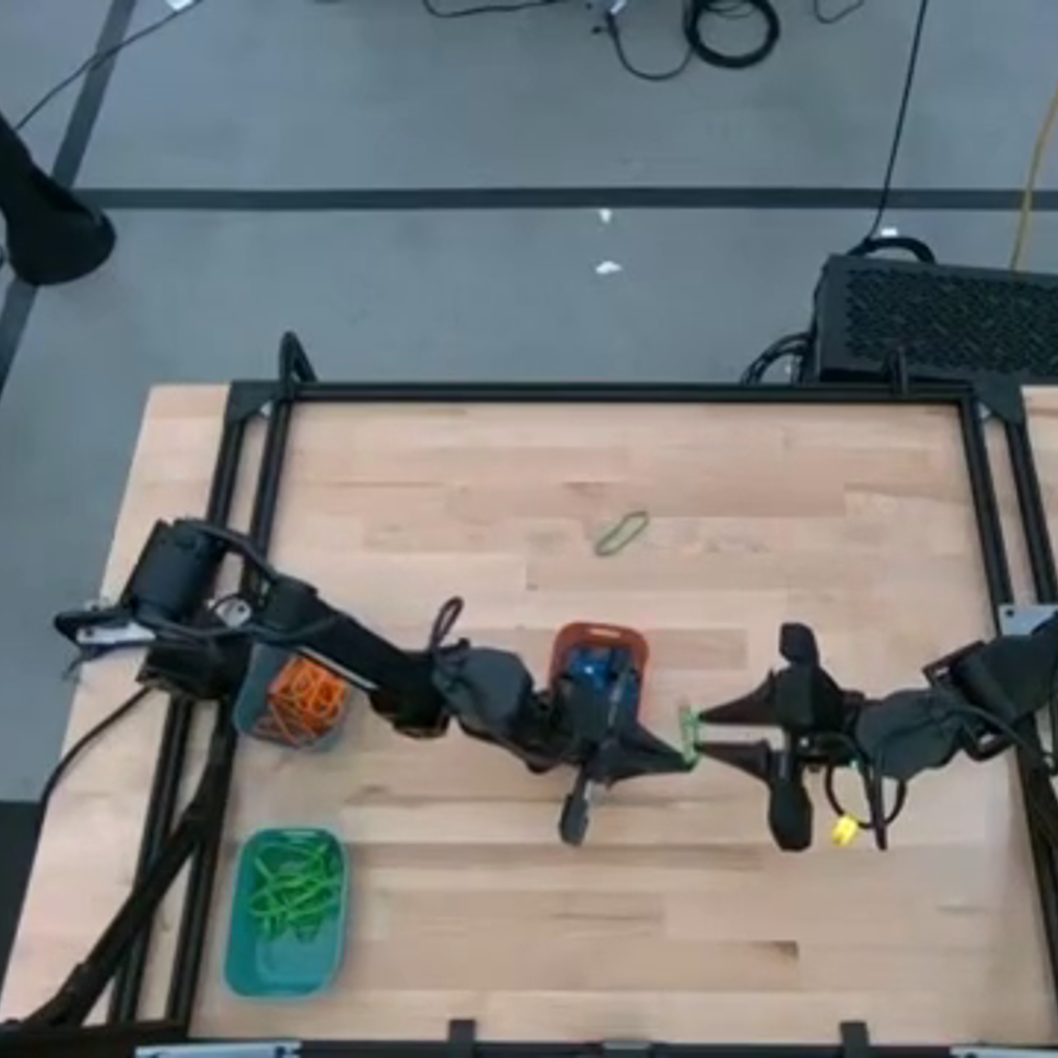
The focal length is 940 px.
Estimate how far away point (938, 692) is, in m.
0.72
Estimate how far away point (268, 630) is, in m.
0.70
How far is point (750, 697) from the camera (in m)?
0.81
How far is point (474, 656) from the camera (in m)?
0.78
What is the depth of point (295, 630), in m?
0.70
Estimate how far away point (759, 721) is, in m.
0.82
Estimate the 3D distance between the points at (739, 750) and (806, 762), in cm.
5.6
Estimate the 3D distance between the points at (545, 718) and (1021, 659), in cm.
39.4
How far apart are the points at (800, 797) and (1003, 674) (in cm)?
18.3
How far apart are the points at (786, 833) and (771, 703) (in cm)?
11.3
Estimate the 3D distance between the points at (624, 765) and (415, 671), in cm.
20.0
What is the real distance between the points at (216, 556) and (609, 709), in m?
0.36
